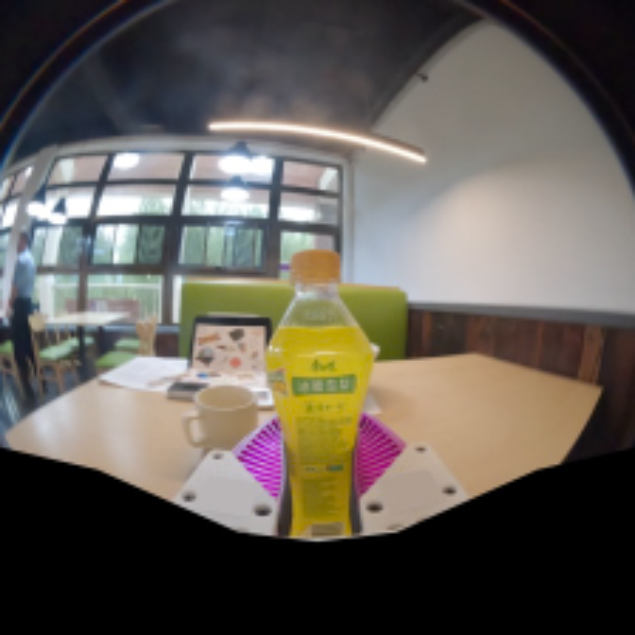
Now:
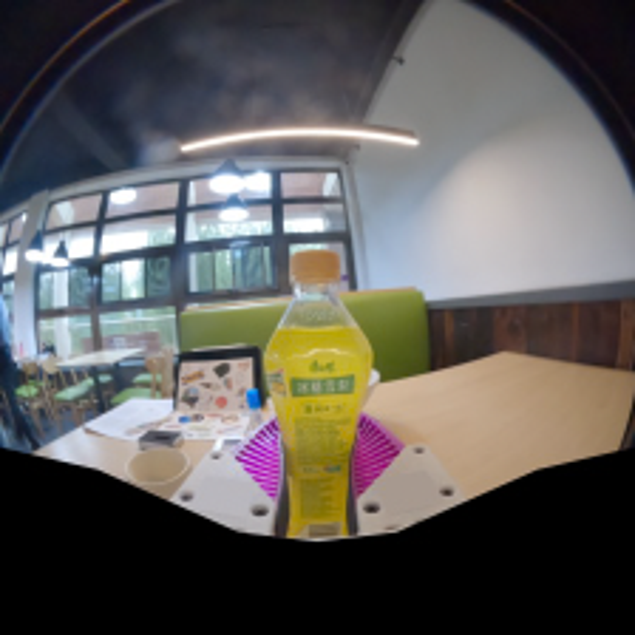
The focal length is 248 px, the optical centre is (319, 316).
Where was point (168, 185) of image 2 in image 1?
[173, 156]
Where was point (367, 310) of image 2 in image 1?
[354, 304]
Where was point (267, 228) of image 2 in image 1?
[263, 211]
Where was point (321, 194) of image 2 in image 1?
[318, 186]
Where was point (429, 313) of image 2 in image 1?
[410, 312]
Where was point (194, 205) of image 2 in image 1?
[194, 179]
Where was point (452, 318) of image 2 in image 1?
[430, 320]
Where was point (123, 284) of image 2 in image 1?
[115, 249]
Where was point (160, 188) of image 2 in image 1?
[164, 157]
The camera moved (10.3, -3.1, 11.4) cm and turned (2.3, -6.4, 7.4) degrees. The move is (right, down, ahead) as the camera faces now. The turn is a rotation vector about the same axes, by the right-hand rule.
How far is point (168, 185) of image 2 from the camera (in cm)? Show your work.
In image 1: (173, 156)
Lens distortion: too large to triangulate
Estimated depth ≈ 245.8 cm
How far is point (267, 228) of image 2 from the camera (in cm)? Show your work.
In image 1: (263, 211)
Lens distortion: too large to triangulate
Estimated depth ≈ 288.1 cm
